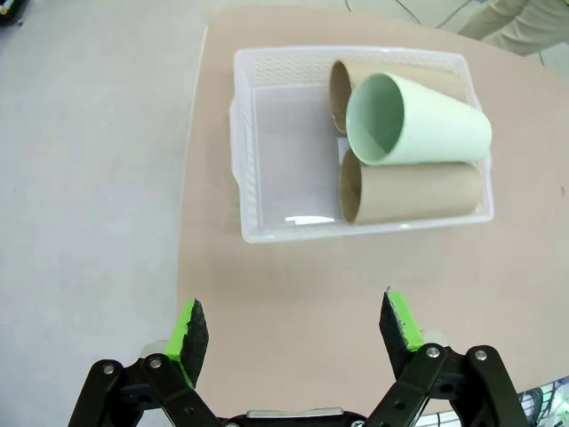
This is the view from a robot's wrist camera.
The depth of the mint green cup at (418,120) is 24.2 cm.
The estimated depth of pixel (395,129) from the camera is 31.4 cm.
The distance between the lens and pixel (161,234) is 94.8 cm.
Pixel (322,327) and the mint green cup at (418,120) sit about 27.2 cm from each other.
